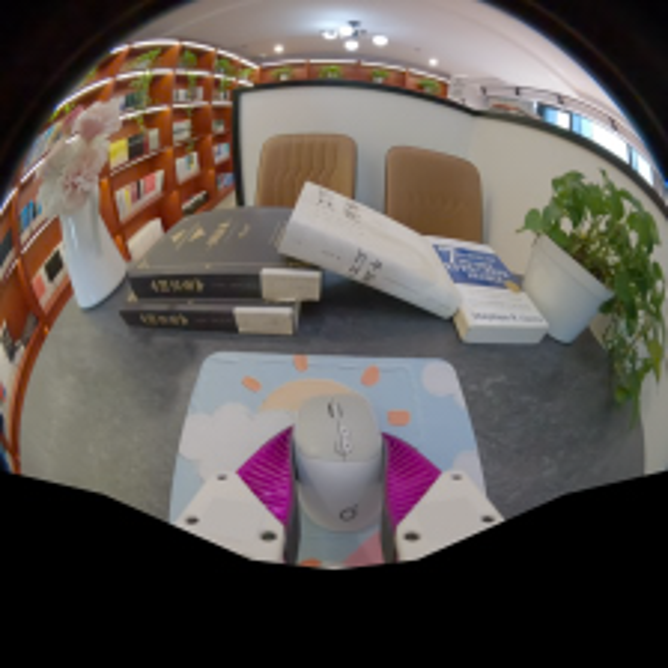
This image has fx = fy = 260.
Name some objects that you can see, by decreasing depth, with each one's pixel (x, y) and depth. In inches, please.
- brown chair: [287, 162], 35.3 in
- brown chair: [427, 192], 29.8 in
- white book: [493, 308], 10.8 in
- thick dark gray book: [231, 254], 10.0 in
- thick dark gray book: [204, 314], 9.8 in
- white book: [326, 228], 9.1 in
- light blue mouse pad: [240, 401], 8.3 in

